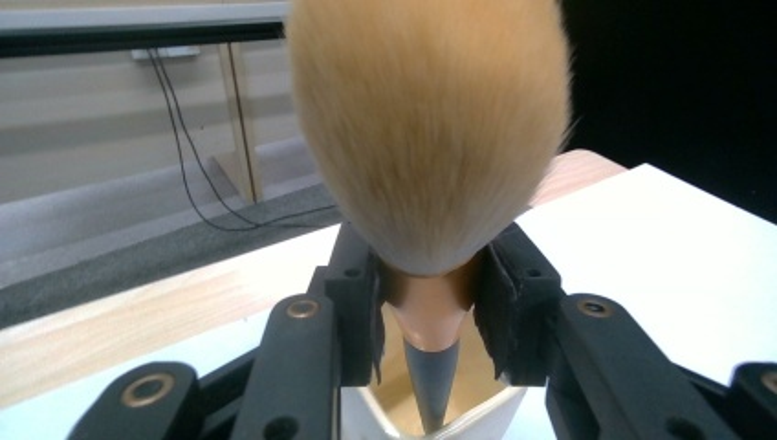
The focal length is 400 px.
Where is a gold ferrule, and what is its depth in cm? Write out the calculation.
Pixel: (429, 299)
Opposite edges: (393, 308), (473, 301)
Span in pixels = √((473 - 393)² + (308 - 301)²) = 80 px
Real span ≈ 1.9 cm
Depth = focal length × real span / span in pixels = 400 × 1.9 / 80 = 9.5 cm
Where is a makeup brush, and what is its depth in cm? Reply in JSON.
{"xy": [429, 77], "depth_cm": 5.3}
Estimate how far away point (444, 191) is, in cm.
6.2
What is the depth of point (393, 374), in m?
0.27
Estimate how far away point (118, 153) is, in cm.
116.0
